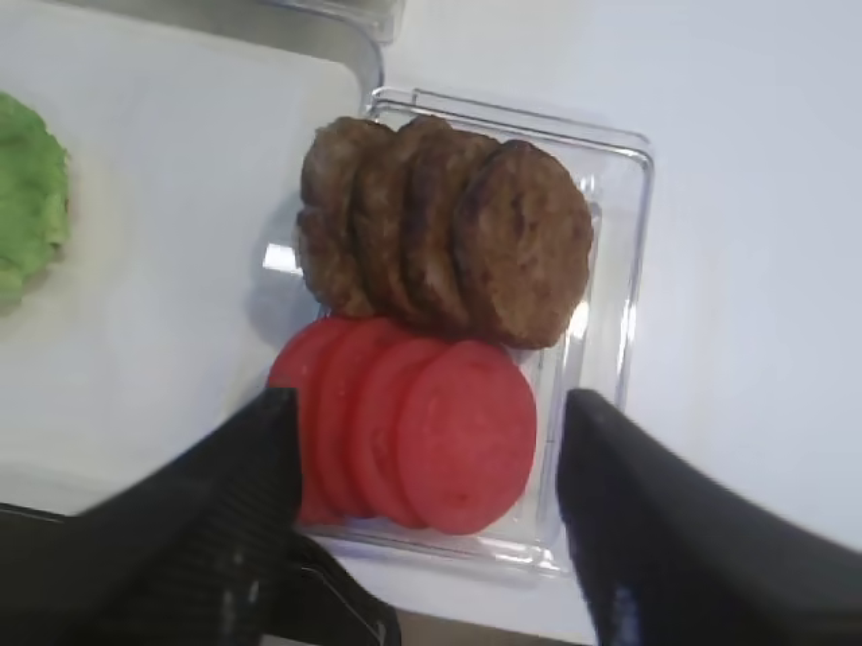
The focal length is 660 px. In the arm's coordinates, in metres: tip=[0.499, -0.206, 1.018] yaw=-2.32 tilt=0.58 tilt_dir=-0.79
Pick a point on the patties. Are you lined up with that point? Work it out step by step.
Patties: pixel (445, 228)
Going straight down, the gripper lands at: (419, 435)
Gap right in the image: about 0.009 m
Gap up in the image: about 0.083 m
Image right, in the arm's axes = (cos(yaw), sin(yaw)) = (cos(-2.32), sin(-2.32)) = (-0.681, -0.732)
Image up, in the arm's axes = (-sin(yaw), cos(yaw)) = (0.732, -0.681)
Move = gap right * image right + gap up * image up = 0.009 * (-0.681, -0.732) + 0.083 * (0.732, -0.681) = (0.055, -0.063) m
Target = tip + move = (0.499, -0.206) + (0.055, -0.063) = (0.554, -0.269) m
Length of the move = sqrt(0.055^2 + (-0.063)^2) = 0.084 m
Lined up (within 0.02 m)? 0.084 >= 0.02, so no
